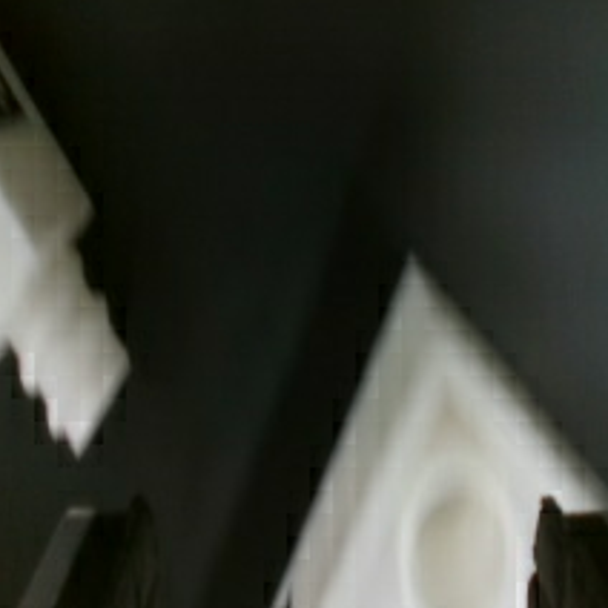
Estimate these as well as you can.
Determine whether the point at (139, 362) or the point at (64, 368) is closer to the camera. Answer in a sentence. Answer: The nearer one is the point at (64, 368).
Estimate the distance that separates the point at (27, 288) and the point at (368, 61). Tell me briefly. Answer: Roughly 10.2 cm in a straight line.
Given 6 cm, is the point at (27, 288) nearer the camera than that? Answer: No
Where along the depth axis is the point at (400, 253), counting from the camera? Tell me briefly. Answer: Around 14.5 cm.
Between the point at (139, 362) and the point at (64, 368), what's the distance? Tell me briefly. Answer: Close to 2.6 cm.
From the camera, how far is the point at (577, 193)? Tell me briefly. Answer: Maybe 14.0 cm.
